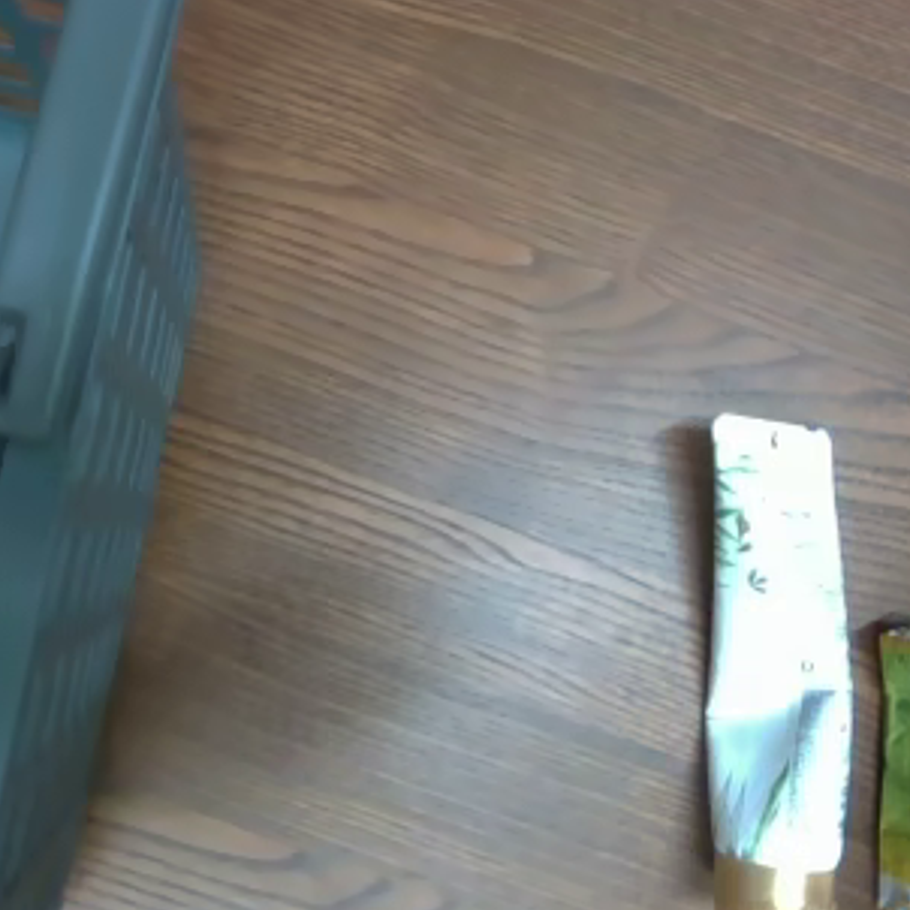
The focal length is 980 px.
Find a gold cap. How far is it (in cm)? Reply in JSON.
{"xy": [769, 899], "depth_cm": 39.1}
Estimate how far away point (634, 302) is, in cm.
44.2
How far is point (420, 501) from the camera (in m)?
0.433
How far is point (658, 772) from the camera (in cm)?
43.6
